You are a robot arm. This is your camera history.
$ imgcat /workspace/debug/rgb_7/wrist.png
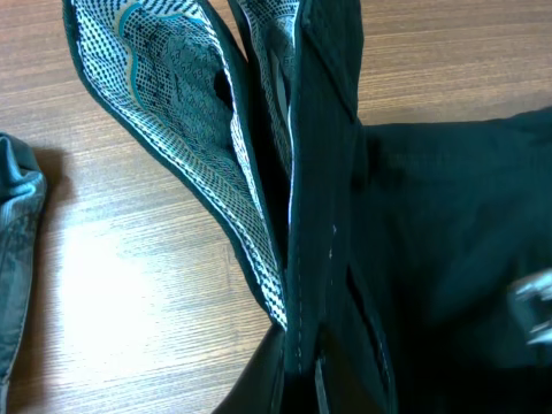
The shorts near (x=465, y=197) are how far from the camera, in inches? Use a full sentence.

From where the picture was taken, the shorts near (x=465, y=197) are about 13.1 inches away.

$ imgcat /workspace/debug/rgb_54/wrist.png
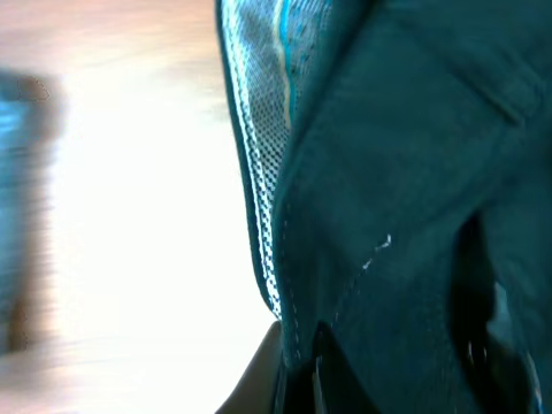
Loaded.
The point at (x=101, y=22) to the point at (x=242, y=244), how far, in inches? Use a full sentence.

The distance separating the point at (x=101, y=22) and the point at (x=242, y=244) is roughly 8.3 inches.

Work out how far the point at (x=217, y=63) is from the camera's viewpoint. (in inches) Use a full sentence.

Looking through the camera, the point at (x=217, y=63) is about 11.1 inches away.

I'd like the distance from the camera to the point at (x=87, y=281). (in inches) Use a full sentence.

The camera sees the point at (x=87, y=281) at a depth of 11.9 inches.

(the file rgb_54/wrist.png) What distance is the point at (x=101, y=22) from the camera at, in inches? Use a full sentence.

Along the camera's viewing axis, the point at (x=101, y=22) is 12.1 inches out.

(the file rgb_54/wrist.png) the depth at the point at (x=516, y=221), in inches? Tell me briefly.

The depth of the point at (x=516, y=221) is 8.9 inches.

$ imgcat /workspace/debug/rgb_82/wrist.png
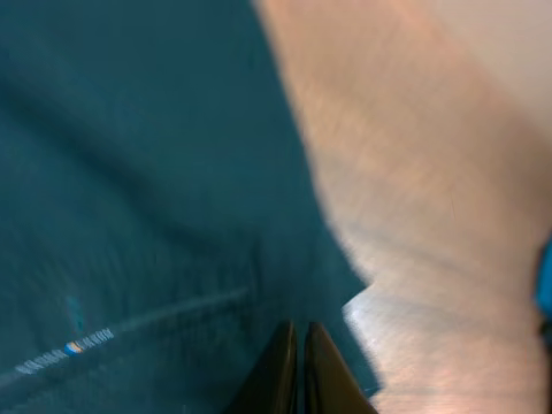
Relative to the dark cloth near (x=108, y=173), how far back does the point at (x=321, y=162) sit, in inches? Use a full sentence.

From the viewpoint, the point at (x=321, y=162) is farther than the dark cloth near (x=108, y=173) by approximately 2.7 inches.

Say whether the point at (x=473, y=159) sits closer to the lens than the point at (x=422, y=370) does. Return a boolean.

False

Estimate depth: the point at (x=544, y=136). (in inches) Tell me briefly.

The point at (x=544, y=136) sits 19.6 inches from the camera.

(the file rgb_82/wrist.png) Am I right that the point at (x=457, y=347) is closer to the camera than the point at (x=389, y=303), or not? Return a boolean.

False

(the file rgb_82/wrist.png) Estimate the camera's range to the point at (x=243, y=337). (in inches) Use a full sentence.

The estimated depth of the point at (x=243, y=337) from the camera is 8.0 inches.

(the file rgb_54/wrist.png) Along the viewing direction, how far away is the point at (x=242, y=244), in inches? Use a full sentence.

The estimated depth of the point at (x=242, y=244) from the camera is 10.7 inches.

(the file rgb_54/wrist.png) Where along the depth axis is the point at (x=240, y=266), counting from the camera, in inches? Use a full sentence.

Relative to the camera, the point at (x=240, y=266) sits at a depth of 10.7 inches.

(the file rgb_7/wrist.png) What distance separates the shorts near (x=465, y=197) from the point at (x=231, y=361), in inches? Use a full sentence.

A string stretched from the shorts near (x=465, y=197) to the point at (x=231, y=361) would measure 10.1 inches.

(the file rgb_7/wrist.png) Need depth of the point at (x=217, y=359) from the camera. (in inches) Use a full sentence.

In camera coordinates, the point at (x=217, y=359) has a depth of 12.7 inches.

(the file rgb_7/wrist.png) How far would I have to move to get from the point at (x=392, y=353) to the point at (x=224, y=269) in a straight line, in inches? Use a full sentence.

In the real scene, the point at (x=392, y=353) and the point at (x=224, y=269) are separated by 6.3 inches, point to point.

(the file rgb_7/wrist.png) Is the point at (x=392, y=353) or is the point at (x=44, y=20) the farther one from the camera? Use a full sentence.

Depth comparison of the point at (x=392, y=353) and the point at (x=44, y=20): the farther is the point at (x=44, y=20).

